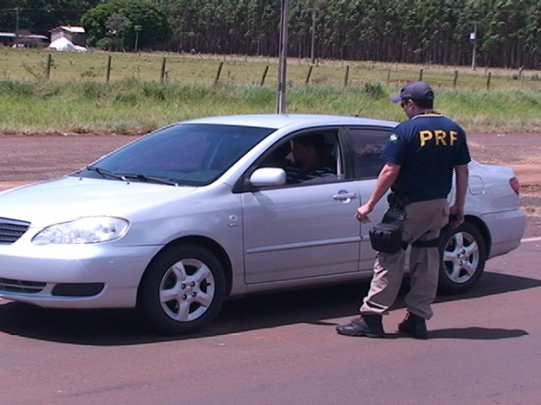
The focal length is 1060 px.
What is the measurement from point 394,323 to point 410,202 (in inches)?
46.1

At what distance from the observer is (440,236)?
800 cm

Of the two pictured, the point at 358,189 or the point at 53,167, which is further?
the point at 53,167

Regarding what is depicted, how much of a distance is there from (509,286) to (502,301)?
68 cm

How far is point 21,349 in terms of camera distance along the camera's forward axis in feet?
22.3

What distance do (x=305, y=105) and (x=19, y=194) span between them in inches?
1069

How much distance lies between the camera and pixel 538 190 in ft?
56.5

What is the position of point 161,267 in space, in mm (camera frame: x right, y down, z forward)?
(-725, 433, 7039)

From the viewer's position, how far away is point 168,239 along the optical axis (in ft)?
23.2

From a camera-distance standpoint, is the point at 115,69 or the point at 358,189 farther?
the point at 115,69

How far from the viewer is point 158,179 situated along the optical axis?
7.70 metres

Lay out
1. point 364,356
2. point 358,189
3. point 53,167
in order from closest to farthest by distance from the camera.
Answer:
point 364,356
point 358,189
point 53,167

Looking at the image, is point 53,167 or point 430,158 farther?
point 53,167

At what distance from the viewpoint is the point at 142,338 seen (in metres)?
7.17

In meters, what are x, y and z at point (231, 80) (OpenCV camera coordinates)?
(-1.54, -4.86, 42.11)

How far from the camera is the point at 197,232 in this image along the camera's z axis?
23.7 feet

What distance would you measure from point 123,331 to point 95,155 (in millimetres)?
13817

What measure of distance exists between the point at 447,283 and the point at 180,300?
2.67 meters

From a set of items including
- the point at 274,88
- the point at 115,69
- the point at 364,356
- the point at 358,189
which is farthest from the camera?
the point at 115,69

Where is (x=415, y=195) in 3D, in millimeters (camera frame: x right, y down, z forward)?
(987, -47, 7223)

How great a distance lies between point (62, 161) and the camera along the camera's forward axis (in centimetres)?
1953

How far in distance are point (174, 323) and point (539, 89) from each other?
44846 mm

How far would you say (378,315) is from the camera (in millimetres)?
7322
